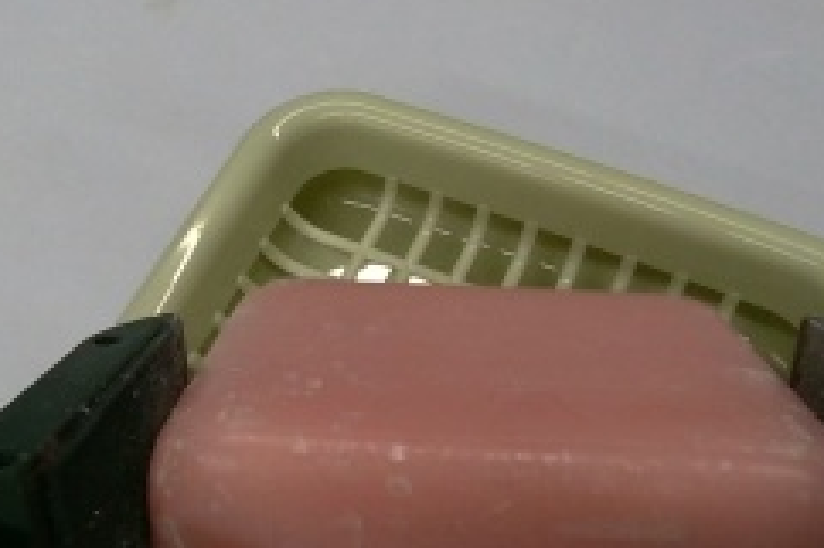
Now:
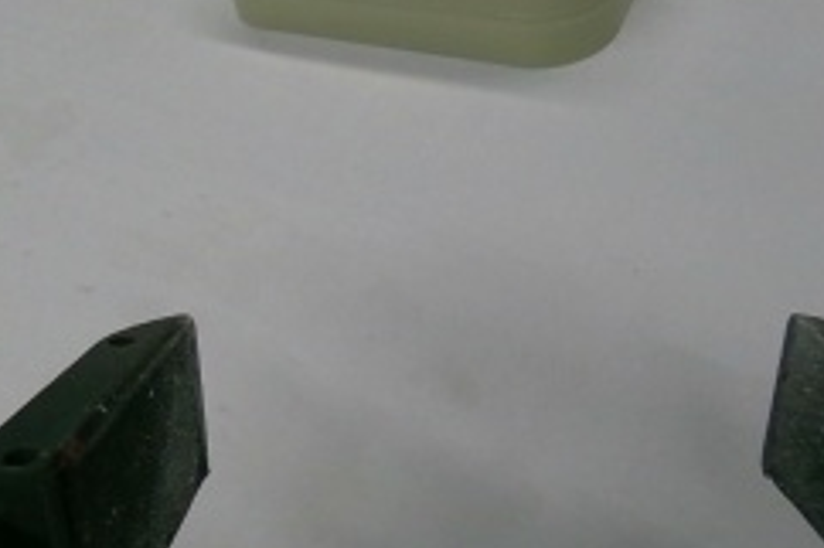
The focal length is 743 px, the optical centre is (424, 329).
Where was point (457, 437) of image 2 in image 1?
out of view
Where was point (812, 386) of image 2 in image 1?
on the gripper
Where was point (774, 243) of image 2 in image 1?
out of view
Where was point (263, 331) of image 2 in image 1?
out of view
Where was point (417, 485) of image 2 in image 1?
out of view
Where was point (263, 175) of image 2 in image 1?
out of view
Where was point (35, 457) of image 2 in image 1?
on the gripper
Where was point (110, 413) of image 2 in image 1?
on the gripper
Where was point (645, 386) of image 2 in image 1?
out of view
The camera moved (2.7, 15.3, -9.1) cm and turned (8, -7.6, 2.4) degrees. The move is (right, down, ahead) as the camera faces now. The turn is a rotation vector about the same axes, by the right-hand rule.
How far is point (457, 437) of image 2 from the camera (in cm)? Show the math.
In image 1: out of view, so can't triangulate
Depth by eye: about 14.0 cm
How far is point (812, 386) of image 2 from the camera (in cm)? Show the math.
In image 1: it moves with the camera, so can't triangulate
Depth by eye: about 9.0 cm
